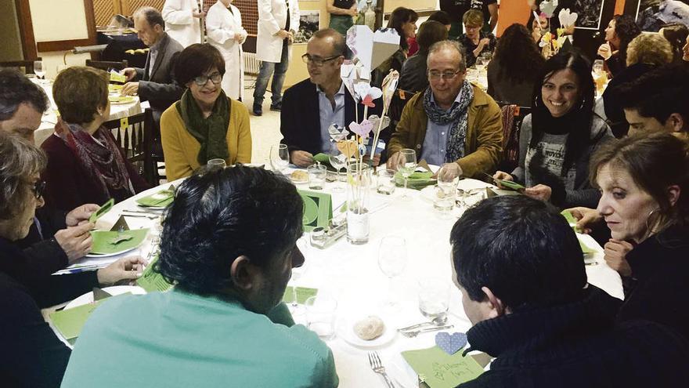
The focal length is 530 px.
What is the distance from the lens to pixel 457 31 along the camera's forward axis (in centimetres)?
744

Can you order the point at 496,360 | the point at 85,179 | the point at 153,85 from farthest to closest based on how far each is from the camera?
the point at 153,85, the point at 85,179, the point at 496,360

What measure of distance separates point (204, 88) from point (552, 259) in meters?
2.40

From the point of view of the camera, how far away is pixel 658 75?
251cm

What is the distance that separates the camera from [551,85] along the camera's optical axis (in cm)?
285

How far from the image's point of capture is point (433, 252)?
1.97 meters

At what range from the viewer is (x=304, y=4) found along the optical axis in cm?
796

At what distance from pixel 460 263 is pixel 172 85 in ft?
12.5

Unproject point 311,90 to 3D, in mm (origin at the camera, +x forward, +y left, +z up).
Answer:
(3375, 211, 656)

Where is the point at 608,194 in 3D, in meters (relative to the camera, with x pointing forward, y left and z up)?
(1.78, -0.89, 0.00)

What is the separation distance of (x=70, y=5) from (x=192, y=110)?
501cm

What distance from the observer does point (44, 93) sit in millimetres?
2422

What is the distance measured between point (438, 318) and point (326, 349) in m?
0.60

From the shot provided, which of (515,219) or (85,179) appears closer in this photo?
(515,219)

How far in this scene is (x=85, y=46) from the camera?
704 cm

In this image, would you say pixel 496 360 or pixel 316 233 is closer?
pixel 496 360

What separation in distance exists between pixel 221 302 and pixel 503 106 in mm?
3096

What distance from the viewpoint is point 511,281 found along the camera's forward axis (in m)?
1.04

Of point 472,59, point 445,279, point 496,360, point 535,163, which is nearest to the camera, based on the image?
point 496,360

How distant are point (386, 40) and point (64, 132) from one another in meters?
1.53

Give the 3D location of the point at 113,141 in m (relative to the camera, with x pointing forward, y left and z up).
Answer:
(2.73, 1.19, 0.27)

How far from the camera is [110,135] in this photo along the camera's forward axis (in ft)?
9.00

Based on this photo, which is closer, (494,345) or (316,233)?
(494,345)
